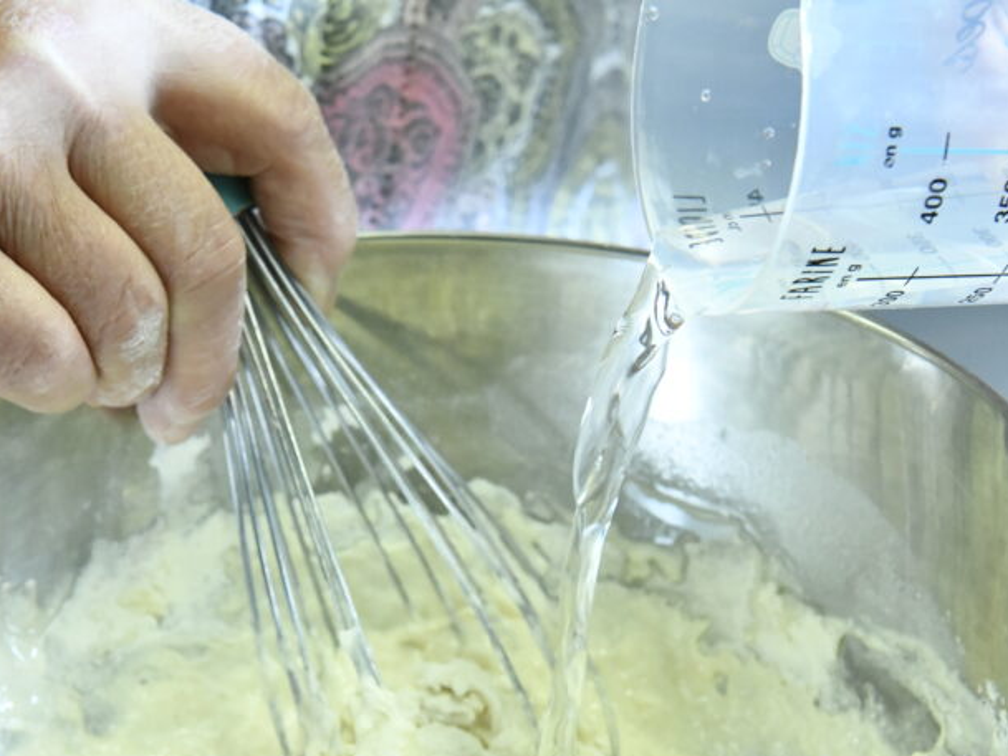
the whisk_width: 57mm
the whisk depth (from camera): 726mm
